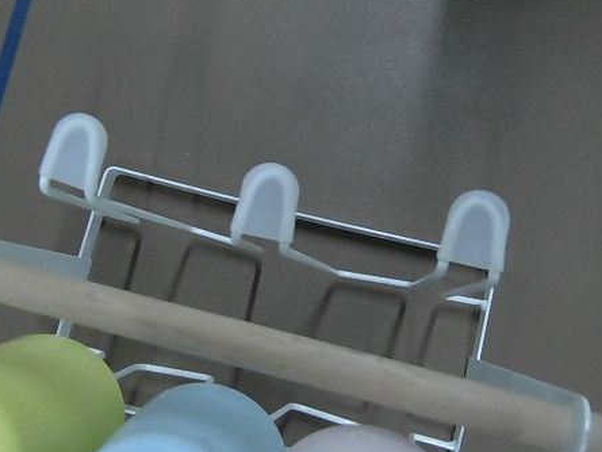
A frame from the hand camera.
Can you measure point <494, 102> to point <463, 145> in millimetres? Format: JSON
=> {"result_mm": 32}
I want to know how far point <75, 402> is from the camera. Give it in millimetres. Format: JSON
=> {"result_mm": 232}
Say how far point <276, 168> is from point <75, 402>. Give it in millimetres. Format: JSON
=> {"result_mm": 116}
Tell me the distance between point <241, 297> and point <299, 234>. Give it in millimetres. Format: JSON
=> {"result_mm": 49}
